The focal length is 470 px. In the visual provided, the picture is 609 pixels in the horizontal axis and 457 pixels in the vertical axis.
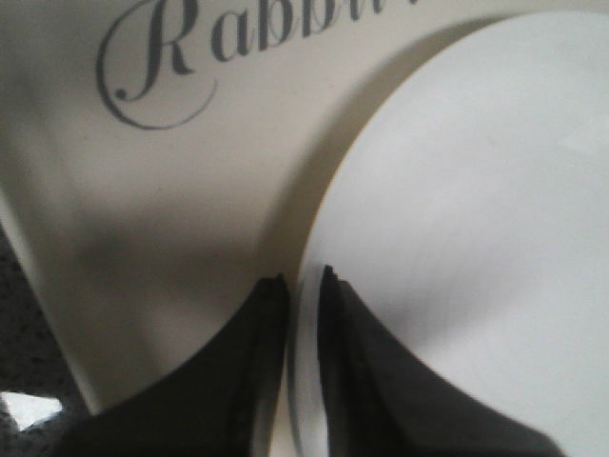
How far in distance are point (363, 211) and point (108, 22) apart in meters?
0.083

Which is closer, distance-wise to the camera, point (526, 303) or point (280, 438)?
point (280, 438)

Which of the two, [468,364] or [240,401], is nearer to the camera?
[240,401]

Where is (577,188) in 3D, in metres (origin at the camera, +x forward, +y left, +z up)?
(0.160, -0.092, 0.006)

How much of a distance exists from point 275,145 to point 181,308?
0.162 feet

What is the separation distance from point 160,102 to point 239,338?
0.210 feet

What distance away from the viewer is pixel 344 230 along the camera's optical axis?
13.4 centimetres

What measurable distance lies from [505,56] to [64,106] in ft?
0.402

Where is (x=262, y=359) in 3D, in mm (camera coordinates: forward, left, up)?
(91, 8, -29)

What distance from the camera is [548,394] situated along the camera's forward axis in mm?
159

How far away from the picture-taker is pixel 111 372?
116 millimetres

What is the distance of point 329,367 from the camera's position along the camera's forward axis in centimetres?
10.9

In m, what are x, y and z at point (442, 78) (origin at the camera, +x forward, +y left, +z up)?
(0.136, -0.040, 0.037)

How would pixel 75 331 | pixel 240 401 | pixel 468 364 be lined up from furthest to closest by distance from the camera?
1. pixel 468 364
2. pixel 75 331
3. pixel 240 401

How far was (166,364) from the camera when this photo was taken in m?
0.119

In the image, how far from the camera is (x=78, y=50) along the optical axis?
113 millimetres

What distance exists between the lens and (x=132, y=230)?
11.7 centimetres

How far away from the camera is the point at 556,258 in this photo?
0.520 ft

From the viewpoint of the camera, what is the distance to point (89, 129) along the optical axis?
114 millimetres

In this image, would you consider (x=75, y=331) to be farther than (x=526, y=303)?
No

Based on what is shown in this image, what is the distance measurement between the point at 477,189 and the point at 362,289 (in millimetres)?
49

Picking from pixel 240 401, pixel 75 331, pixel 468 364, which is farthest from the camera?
pixel 468 364
